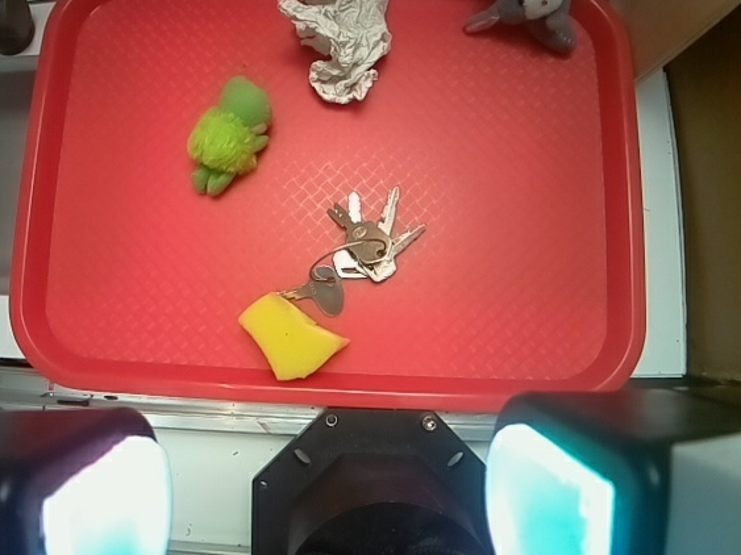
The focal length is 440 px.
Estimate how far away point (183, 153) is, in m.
0.309
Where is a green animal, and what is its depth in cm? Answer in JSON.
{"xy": [228, 136], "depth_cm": 28.8}
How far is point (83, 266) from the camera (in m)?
0.301
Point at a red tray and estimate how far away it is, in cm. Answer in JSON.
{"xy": [529, 353], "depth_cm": 29.0}
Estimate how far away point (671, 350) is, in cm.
30.0
